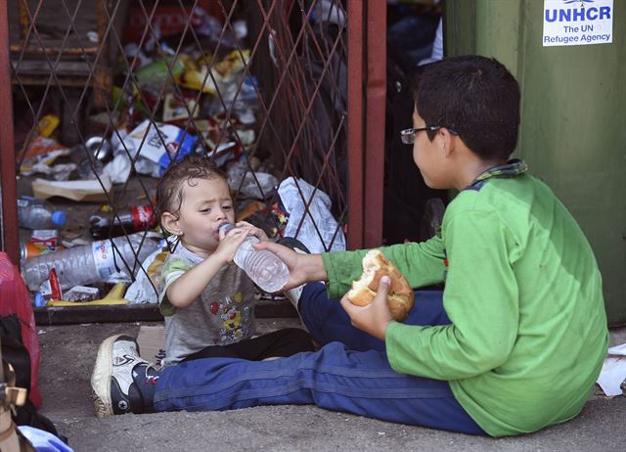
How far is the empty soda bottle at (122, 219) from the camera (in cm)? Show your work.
Edges: (88, 229), (155, 215)
Real size ≈ 32.6 cm
Size in the image = √((155 - 88)² + (229 - 215)²) = 68 px
Focal length ≈ 940 px
Distance = focal length × real size / size in the image = 940 × 32.6 / 68 = 450.6 cm
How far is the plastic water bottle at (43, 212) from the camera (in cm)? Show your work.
Edges: (17, 212), (65, 213)
Real size ≈ 24.8 cm
Size in the image = √((65 - 17)² + (213 - 212)²) = 48 px
Distance = focal length × real size / size in the image = 940 × 24.8 / 48 = 485.7 cm
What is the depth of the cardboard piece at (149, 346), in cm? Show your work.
Edges: (157, 324), (157, 367)
Real size ≈ 16.2 cm
Size in the image = 367 - 324 = 43 px
Distance = focal length × real size / size in the image = 940 × 16.2 / 43 = 354.1 cm
